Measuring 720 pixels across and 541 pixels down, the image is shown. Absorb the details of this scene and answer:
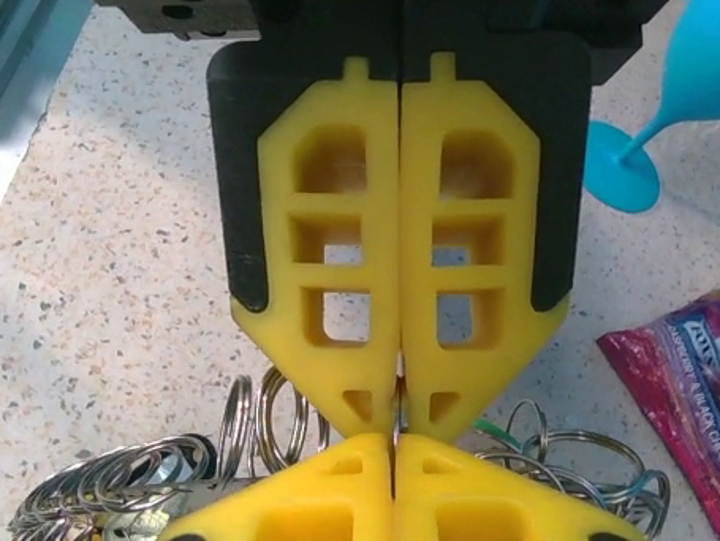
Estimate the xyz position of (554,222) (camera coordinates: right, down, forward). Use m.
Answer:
(0.028, -0.007, 0.087)

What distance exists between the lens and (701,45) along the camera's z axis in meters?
0.304

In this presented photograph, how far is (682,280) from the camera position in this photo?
382 mm

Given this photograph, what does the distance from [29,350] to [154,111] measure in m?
0.133

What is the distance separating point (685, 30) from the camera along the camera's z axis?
313 mm

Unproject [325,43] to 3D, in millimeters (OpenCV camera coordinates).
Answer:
(-5, -31, 82)

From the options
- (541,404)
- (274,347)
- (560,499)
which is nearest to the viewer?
(560,499)

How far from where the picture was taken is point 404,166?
0.282 feet

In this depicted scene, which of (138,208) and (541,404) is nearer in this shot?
(138,208)

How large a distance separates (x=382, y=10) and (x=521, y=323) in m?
0.049

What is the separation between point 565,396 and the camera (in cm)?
31.6

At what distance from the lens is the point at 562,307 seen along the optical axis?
0.091 metres

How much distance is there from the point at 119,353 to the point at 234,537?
0.210 meters

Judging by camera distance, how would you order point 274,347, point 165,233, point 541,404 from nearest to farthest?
1. point 274,347
2. point 165,233
3. point 541,404

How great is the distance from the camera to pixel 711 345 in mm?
324

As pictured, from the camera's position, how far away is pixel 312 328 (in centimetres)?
9.6

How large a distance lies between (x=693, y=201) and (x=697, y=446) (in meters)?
0.192

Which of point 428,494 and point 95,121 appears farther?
point 95,121

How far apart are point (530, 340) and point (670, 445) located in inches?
10.57

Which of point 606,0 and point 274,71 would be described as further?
point 606,0

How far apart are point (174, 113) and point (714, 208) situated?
1.201 ft

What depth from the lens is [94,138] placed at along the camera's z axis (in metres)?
0.298

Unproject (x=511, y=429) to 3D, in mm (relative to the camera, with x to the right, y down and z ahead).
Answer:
(73, 76, 298)
